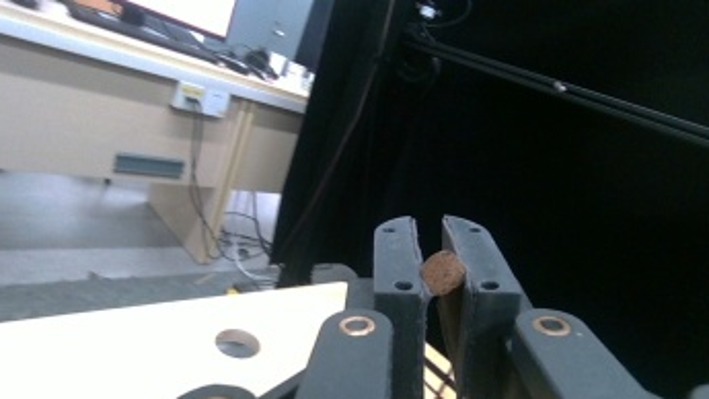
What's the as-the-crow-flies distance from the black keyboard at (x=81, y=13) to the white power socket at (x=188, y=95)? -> Just about 38.8 centimeters.
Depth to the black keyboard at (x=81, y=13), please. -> The depth is 134.5 centimeters.
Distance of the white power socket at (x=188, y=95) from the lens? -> Approximately 140.2 centimeters.
